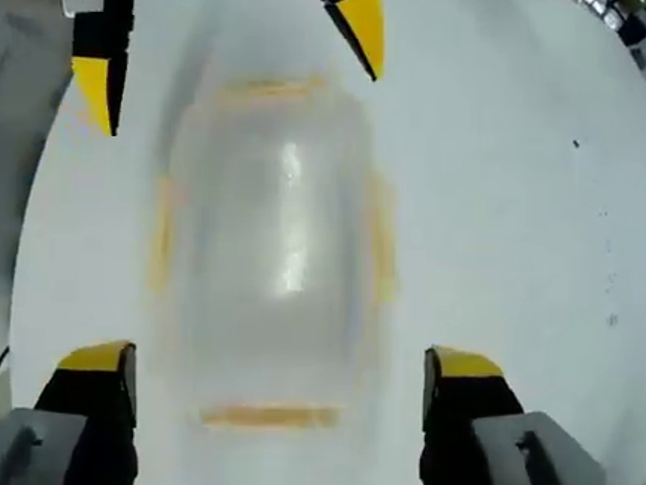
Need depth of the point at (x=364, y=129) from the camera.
~247 mm
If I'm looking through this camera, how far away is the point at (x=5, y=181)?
~185 mm
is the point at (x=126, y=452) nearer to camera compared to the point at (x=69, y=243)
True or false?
true
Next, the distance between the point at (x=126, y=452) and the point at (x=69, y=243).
~211 mm
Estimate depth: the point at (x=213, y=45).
~251 mm
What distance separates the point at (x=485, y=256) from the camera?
~236 mm
